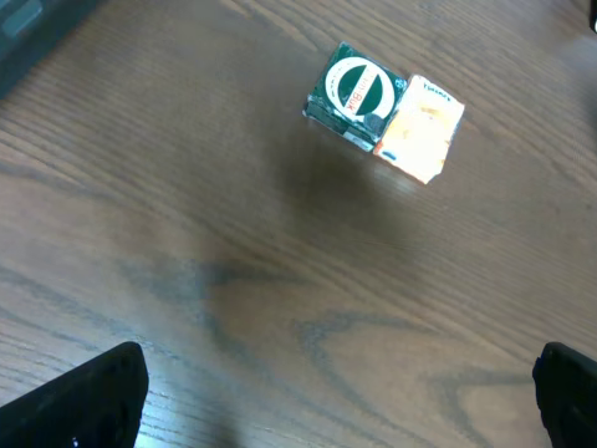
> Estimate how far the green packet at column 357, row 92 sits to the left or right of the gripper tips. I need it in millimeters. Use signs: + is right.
16
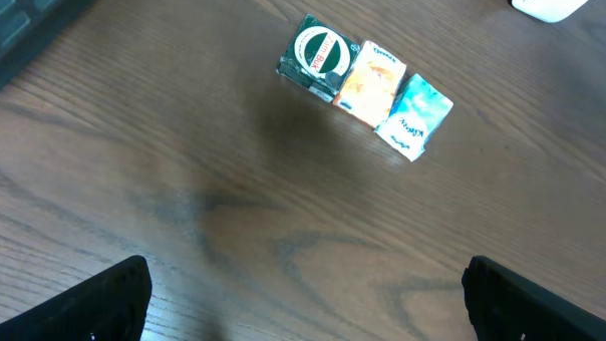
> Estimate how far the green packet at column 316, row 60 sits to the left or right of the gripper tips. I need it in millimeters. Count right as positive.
12
